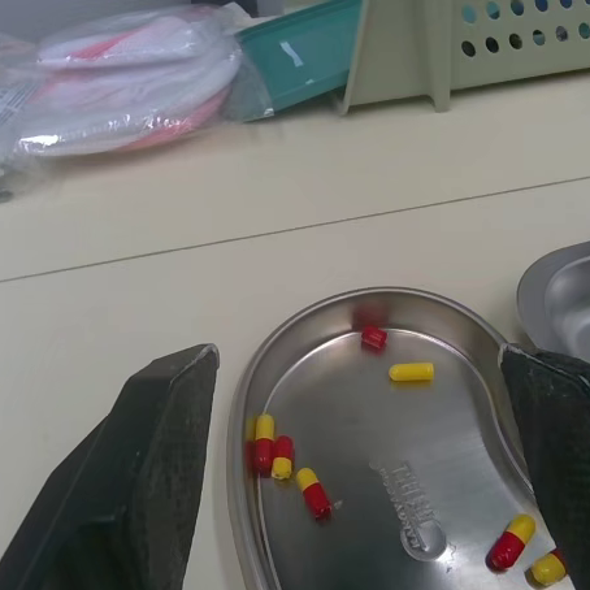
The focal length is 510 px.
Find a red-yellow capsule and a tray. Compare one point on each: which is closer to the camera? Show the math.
Red-yellow capsule: pixel (511, 545), depth ≈ 16.0 cm
Tray: pixel (417, 464), depth ≈ 19.3 cm
Compare the depths: 16.0 < 19.3
Closer: red-yellow capsule
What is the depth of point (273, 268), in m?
0.286
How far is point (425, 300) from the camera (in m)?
0.224
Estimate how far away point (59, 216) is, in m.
0.343
